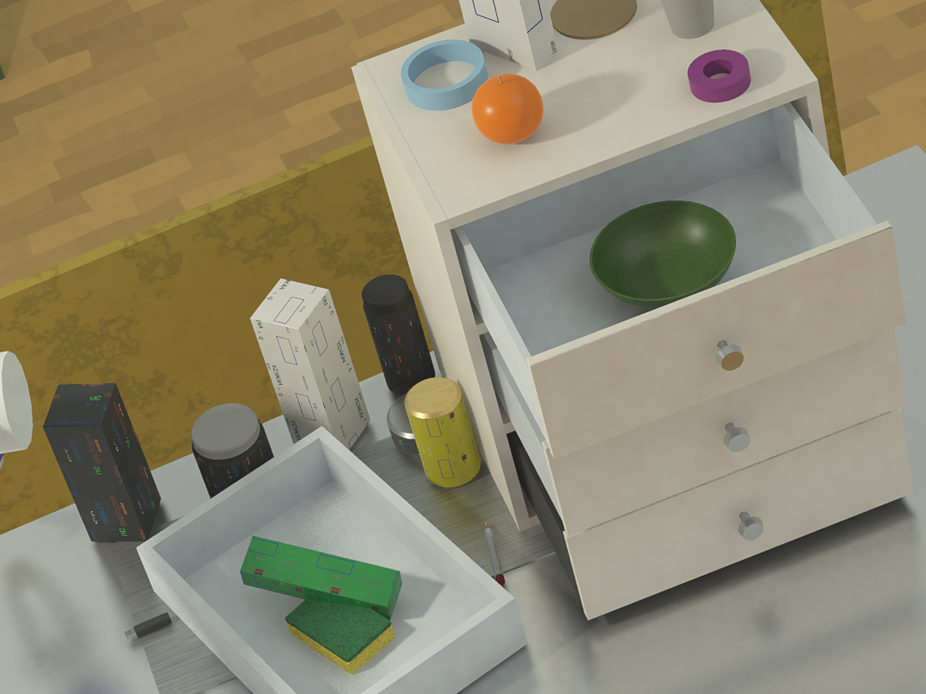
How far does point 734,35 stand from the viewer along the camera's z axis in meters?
3.19

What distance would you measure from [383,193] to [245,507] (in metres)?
0.57

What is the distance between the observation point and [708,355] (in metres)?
2.97

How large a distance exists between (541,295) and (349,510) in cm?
42.7

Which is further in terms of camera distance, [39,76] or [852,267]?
[39,76]

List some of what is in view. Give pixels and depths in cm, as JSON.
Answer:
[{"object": "can", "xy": [443, 432], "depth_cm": 338.2}, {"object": "box", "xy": [319, 576], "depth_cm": 330.2}]

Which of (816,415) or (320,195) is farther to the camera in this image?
(320,195)

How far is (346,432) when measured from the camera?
351.3cm

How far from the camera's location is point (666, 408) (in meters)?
3.00

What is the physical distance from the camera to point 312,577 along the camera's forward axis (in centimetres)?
330.2

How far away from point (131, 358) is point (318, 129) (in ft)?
4.75

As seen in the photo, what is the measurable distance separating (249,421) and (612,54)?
617 mm

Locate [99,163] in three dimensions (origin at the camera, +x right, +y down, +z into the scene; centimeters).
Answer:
(-64.2, -32.5, 526.9)

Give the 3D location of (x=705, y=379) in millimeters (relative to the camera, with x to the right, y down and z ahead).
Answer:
(243, 33, 2992)

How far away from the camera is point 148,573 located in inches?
133.64

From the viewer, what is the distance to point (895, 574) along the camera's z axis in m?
3.22

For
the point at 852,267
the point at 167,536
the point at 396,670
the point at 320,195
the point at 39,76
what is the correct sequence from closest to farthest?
the point at 852,267 → the point at 396,670 → the point at 167,536 → the point at 320,195 → the point at 39,76

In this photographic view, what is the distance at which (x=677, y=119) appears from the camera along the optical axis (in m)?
3.10
